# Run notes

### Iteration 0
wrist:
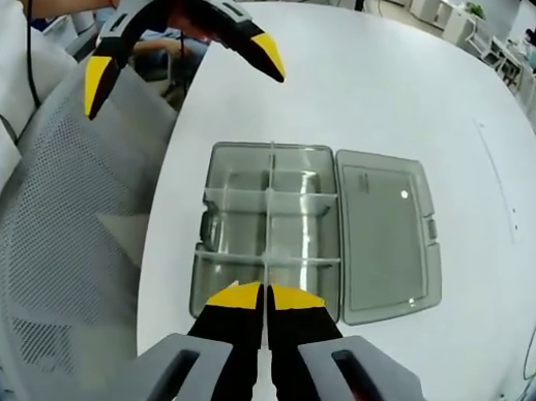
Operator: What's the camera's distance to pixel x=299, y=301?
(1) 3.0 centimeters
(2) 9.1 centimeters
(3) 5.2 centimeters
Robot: 2
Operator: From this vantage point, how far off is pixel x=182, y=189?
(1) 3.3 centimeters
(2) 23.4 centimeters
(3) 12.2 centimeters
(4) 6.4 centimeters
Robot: 2
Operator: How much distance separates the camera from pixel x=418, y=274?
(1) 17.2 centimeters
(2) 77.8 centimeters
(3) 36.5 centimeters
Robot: 1
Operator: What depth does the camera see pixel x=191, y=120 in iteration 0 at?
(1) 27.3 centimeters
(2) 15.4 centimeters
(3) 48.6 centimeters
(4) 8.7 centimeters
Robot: 1
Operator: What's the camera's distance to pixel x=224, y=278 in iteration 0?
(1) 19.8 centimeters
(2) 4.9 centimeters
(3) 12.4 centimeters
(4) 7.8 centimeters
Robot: 1

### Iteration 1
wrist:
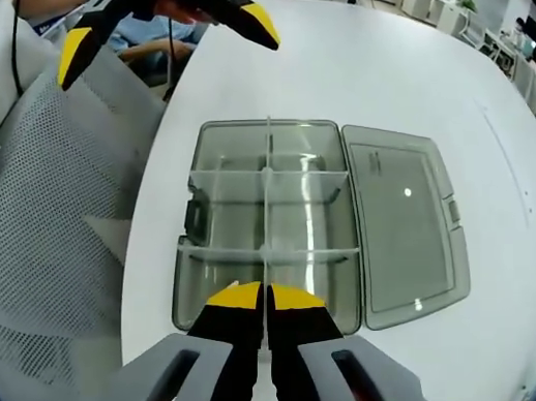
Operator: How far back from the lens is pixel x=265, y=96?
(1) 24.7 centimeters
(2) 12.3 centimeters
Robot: 1
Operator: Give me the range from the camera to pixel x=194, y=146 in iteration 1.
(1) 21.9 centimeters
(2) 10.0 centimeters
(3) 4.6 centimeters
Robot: 1
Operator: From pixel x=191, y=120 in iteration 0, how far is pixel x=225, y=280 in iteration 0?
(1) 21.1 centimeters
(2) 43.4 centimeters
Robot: 1
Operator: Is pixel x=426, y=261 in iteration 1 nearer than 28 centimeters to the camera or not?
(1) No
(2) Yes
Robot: 2
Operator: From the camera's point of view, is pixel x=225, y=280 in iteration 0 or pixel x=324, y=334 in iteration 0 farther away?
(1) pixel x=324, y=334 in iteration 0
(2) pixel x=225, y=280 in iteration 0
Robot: 2
